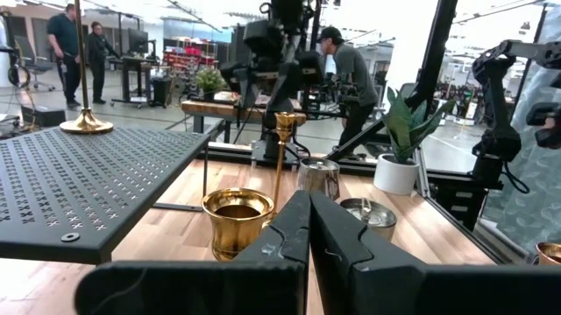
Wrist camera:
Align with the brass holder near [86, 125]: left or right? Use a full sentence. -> The side of the gripper that the brass holder near [86, 125] is on is the left.
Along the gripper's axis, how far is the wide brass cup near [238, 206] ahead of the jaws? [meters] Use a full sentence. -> For the fingertips to be even with the wide brass cup near [238, 206], the arm must advance 0.240 meters.
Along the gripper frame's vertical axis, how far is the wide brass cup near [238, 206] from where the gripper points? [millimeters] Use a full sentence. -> In gripper coordinates, the vertical correction needed to align with the wide brass cup near [238, 206] is 133 millimeters down.
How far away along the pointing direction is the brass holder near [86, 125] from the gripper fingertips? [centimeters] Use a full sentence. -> Along the tool axis, the brass holder near [86, 125] sits beyond the tool tip by 30.0 centimeters.
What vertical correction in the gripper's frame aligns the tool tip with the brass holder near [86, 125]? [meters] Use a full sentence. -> The up/down move of the end effector in its own frame that lines it up with the brass holder near [86, 125] is 0.035 meters down.
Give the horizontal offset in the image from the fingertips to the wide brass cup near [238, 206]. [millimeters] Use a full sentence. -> In the left-right direction, the wide brass cup near [238, 206] is displaced from the claw by 69 millimeters to the left.
